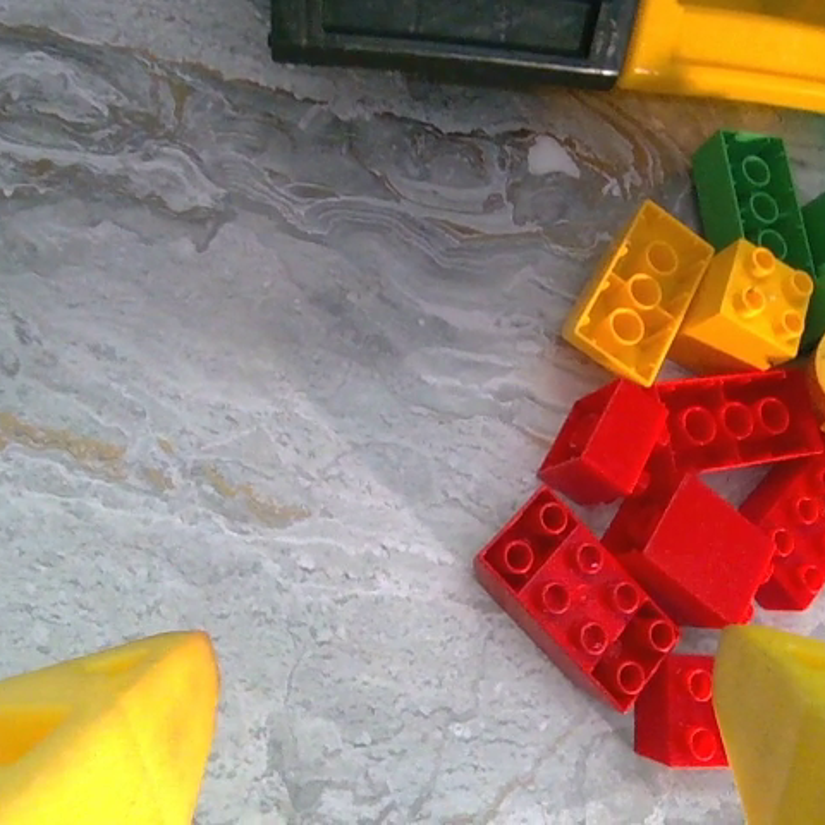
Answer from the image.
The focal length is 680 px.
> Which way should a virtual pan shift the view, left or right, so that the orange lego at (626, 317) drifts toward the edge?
Left.
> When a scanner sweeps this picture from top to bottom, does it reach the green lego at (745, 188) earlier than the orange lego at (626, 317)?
Yes.
